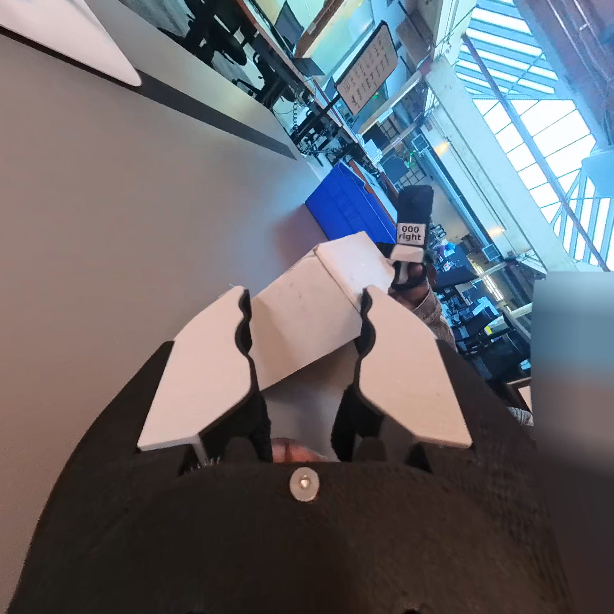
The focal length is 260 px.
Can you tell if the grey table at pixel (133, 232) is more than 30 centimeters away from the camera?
No.
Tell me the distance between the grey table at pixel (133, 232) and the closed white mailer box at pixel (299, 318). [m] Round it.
0.14 meters.
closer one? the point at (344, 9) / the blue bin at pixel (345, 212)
The blue bin at pixel (345, 212).
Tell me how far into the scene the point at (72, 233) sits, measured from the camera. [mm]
149 millimeters.
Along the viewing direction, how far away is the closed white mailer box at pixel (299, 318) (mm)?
145 millimeters.
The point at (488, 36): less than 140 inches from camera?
No.
